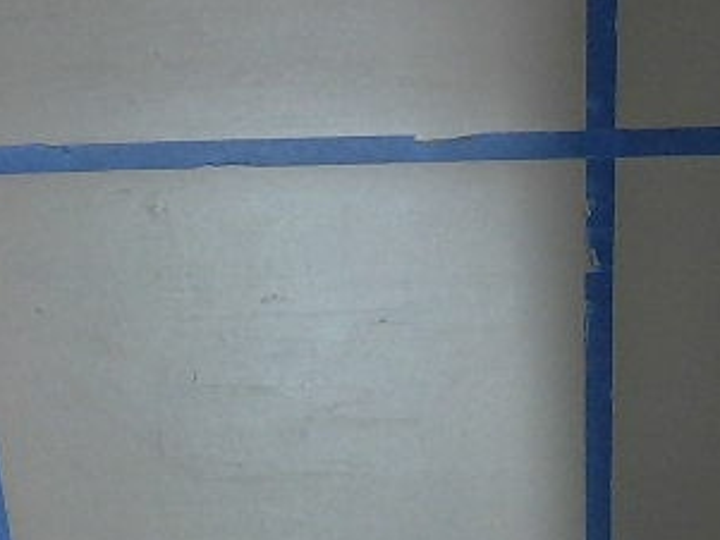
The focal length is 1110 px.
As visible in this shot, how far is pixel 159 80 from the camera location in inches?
15.26

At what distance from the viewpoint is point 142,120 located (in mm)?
393

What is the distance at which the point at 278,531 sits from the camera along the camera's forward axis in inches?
17.30

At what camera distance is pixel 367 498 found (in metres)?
0.429

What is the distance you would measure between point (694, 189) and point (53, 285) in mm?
234

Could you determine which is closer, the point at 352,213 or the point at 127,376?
the point at 352,213

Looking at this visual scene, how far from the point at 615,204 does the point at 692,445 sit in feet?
0.319

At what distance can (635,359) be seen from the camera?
0.397m

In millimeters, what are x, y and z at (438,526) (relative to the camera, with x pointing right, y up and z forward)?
(31, -99, 430)

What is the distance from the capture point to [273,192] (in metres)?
0.394

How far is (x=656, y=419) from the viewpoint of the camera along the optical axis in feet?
1.323

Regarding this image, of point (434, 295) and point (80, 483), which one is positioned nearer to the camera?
point (434, 295)

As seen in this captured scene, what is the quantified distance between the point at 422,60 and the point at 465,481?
0.525 ft

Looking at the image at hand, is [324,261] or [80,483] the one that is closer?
[324,261]

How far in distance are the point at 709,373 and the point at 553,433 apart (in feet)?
0.199

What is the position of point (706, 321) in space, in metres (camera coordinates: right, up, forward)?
(0.123, -0.018, 0.389)

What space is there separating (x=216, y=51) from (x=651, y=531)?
0.240 m

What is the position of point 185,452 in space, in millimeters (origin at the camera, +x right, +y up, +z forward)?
(-67, -71, 434)

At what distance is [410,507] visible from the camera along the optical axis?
0.428 metres

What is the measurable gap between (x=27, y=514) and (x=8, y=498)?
0.40 inches

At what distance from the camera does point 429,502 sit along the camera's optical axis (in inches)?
16.80
